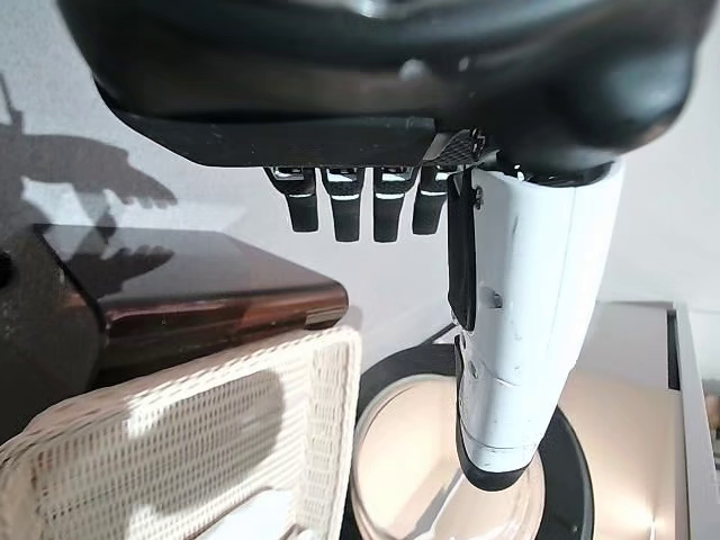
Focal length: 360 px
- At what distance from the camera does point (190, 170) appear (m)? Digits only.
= 0.612
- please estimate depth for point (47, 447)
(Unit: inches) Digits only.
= 9.0
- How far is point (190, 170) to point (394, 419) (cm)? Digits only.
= 55.0
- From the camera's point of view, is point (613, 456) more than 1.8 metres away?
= No.
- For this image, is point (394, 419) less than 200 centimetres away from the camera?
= Yes.
